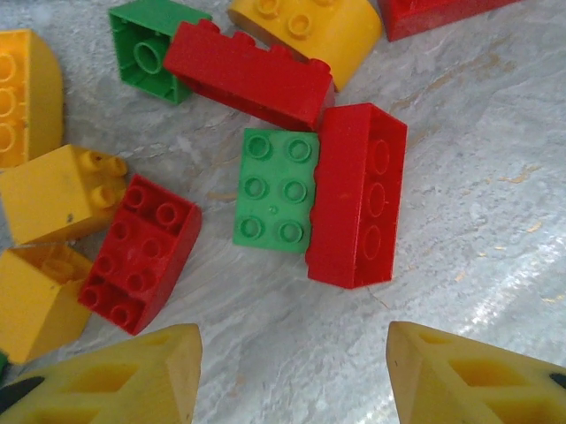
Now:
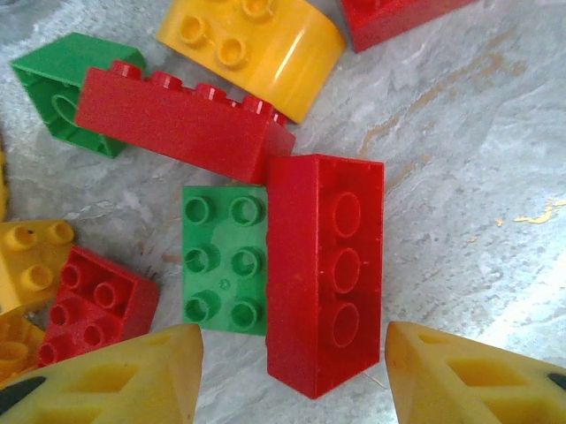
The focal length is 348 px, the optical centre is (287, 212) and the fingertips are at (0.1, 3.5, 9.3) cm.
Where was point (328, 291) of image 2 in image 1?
[364, 211]
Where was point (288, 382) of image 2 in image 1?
[328, 280]
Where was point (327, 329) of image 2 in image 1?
[361, 240]
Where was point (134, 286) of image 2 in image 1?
[191, 210]
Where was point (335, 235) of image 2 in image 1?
[372, 171]
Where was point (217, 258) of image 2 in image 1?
[269, 187]
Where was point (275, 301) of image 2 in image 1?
[322, 218]
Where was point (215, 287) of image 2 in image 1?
[265, 211]
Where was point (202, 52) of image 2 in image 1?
[273, 23]
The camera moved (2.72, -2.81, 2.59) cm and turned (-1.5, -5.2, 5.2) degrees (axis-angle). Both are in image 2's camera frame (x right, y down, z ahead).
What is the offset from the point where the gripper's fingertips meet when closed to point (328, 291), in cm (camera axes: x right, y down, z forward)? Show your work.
Same point in image 1: (364, 211)
Lens distortion: small
Corrected for the turn = (364, 211) rotated by (1.5, 5.2, -5.2) degrees = (397, 193)
Shift in y = 193 - 291 = -98 px
Pixels from centre = 193 - 212 = -19 px
Depth = (focal length * move down - pixels from centre * move ahead) / shift = (348 * (-2.81) - (-19) * 2.59) / (-98) = (-977.88 - (-49.21)) / (-98) = -928.67 / (-98) = 9.5 cm
Right of the camera = (x - centre x) * depth / focal length = (328 - 287) * 9.5 / 348 = 1.1 cm
Down from the camera = (y - centre y) * depth / focal length = (291 - 212) * 9.5 / 348 = 2.2 cm
Offset = (right, down, depth) - fingertips = (1.1, 2.2, 9.5) - (0.1, 3.5, 9.3) = (1.0, -1.3, 0.2) cm
Between the fingers? maybe
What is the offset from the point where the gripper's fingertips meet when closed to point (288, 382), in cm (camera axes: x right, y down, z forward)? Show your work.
Same point in image 1: (328, 280)
Lens distortion: small
Corrected for the turn = (328, 280) rotated by (1.5, 5.2, -5.2) degrees = (366, 266)
Shift in y = 266 - 382 = -116 px
Pixels from centre = 266 - 212 = 54 px
Depth = (focal length * move down - pixels from centre * move ahead) / shift = (348 * (-2.81) - 54 * 2.59) / (-116) = (-977.88 - 139.86) / (-116) = -1117.74 / (-116) = 9.6 cm
Right of the camera = (x - centre x) * depth / focal length = (288 - 287) * 9.6 / 348 = 0.0 cm
Down from the camera = (y - centre y) * depth / focal length = (382 - 212) * 9.6 / 348 = 4.7 cm
Offset = (right, down, depth) - fingertips = (0.0, 4.7, 9.6) - (0.1, 3.5, 9.3) = (-0.1, 1.2, 0.3) cm
Between the fingers? maybe
